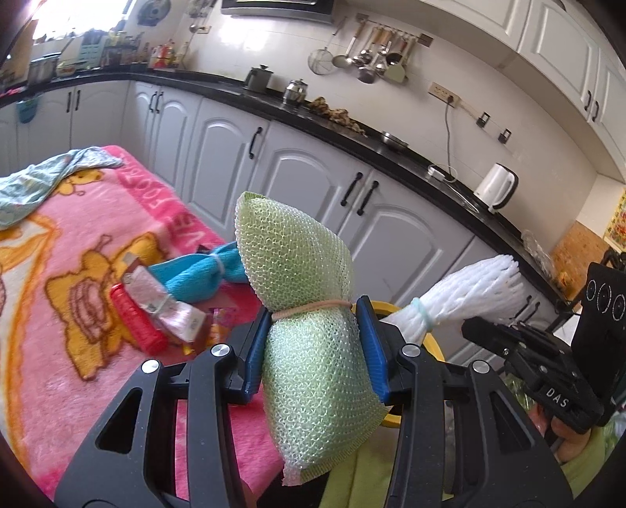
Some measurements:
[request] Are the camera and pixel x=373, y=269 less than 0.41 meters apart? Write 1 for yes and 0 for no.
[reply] 0
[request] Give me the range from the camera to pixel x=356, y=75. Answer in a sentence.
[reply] It's 1.026 meters away.
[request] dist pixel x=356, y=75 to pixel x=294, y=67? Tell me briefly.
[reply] About 0.375 meters, straight-line.
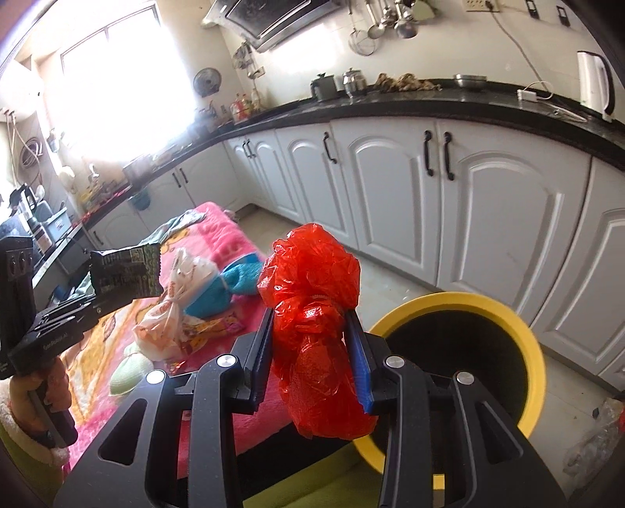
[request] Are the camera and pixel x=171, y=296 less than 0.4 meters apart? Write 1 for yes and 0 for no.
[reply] 1
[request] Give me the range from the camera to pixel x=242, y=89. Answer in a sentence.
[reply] It's 1.903 meters away.
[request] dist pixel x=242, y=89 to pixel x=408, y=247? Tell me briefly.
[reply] About 2.230 meters, straight-line.
